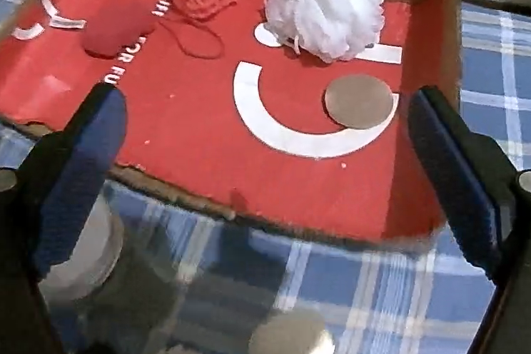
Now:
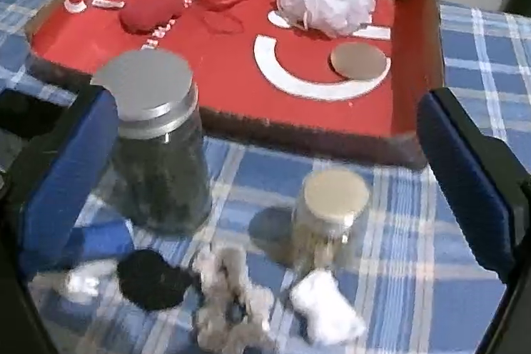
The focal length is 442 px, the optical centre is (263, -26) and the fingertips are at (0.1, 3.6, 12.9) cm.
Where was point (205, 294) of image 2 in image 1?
out of view
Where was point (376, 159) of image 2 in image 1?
[367, 244]
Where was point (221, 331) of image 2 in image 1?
out of view
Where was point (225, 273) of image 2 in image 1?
out of view
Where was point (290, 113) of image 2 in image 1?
[270, 177]
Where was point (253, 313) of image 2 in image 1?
out of view
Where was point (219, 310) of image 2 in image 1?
out of view
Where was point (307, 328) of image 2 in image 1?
out of view
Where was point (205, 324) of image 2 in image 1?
out of view
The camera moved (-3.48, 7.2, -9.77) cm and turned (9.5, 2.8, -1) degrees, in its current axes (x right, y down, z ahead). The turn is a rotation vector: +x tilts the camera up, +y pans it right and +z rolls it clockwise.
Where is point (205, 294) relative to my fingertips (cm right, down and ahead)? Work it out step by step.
Match in image 1: out of view, so can't triangulate
Estimated depth ≈ 20.7 cm
Right of the camera ≈ -3.4 cm
Down from the camera ≈ 18.8 cm
From the fingertips = (right, down, depth) − fingertips = (-3.4, 18.8, 20.7) − (0.1, 3.6, 12.9) = (-3.5, 15.2, 7.8) cm
Between the fingers? no
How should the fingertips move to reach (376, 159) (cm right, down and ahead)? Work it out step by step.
Match in image 1: (367, 244)
Lens distortion: too large to triangulate
Estimated depth ≈ 30.6 cm
Right of the camera ≈ 8.5 cm
Down from the camera ≈ 14.1 cm
From the fingertips = (right, down, depth) − fingertips = (8.5, 14.1, 30.6) − (0.1, 3.6, 12.9) = (8.4, 10.5, 17.7) cm
Between the fingers? no
